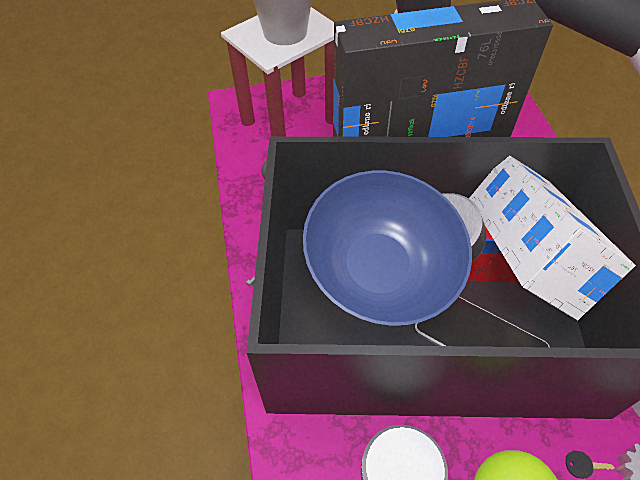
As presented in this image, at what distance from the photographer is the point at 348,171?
63.2 centimetres

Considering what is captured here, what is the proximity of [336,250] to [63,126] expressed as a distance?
1.998m

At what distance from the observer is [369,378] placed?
494mm

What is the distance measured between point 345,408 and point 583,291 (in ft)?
0.874

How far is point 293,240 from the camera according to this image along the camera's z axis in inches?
28.35

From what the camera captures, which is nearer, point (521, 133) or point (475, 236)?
point (475, 236)

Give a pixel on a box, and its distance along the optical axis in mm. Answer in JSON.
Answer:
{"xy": [437, 70], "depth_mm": 547}

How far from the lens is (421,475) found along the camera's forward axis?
0.519 metres

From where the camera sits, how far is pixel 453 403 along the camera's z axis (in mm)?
548

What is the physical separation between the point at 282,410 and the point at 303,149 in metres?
0.291

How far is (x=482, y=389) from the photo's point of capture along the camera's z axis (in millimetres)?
512

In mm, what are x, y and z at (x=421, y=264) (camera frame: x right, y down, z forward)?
(106, 26, 553)

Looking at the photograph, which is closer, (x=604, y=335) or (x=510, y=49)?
(x=510, y=49)

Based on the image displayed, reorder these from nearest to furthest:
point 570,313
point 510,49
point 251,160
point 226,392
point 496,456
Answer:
point 570,313 < point 496,456 < point 510,49 < point 251,160 < point 226,392

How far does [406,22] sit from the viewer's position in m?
0.534

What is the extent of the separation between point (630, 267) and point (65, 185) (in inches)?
77.73

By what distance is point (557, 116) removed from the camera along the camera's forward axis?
7.085ft

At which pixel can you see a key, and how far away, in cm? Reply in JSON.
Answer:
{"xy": [583, 465], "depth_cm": 55.1}

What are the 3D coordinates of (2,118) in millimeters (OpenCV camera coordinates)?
(-1321, -505, 2204)
